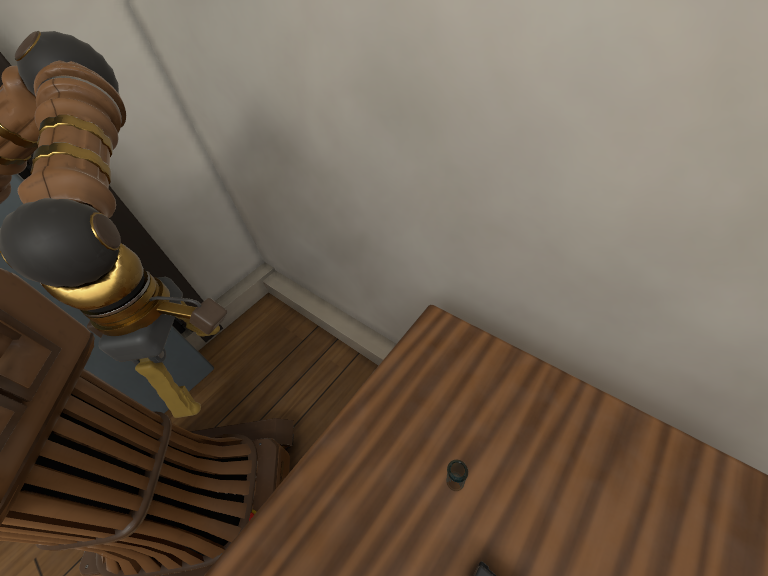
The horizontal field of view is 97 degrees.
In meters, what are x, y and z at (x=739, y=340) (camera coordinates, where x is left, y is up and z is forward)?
(-0.555, -0.082, 0.528)

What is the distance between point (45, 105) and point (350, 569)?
0.626 meters

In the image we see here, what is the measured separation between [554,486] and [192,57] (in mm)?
1317

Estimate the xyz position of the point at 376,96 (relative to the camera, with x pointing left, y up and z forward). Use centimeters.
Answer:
(1.5, 37.1, 65.5)

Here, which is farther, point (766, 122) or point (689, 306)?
point (689, 306)

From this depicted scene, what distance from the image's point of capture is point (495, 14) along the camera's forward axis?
45.0 centimetres

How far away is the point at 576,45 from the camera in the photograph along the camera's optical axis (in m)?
0.419

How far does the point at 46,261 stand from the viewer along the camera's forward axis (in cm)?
25.2

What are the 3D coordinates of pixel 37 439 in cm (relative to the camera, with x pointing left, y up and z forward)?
(52.1, -22.8, 50.8)

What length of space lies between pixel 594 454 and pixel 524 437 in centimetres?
9.8

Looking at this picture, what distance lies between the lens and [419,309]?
108.9cm

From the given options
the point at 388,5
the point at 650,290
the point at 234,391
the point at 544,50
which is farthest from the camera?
the point at 234,391

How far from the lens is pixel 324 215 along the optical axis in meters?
1.077

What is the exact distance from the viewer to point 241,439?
1.077 meters

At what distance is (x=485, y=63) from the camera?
497 mm

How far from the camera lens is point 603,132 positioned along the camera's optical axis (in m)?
0.461

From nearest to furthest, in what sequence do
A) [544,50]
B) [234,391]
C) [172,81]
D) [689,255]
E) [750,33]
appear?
[750,33], [544,50], [689,255], [172,81], [234,391]

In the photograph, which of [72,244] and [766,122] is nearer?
[72,244]

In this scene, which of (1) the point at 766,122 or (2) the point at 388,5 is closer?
(1) the point at 766,122

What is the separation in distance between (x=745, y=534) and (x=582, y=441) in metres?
0.193

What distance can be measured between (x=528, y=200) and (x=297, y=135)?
61.9 cm

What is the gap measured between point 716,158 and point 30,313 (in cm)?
97.9

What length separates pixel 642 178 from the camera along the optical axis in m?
0.467
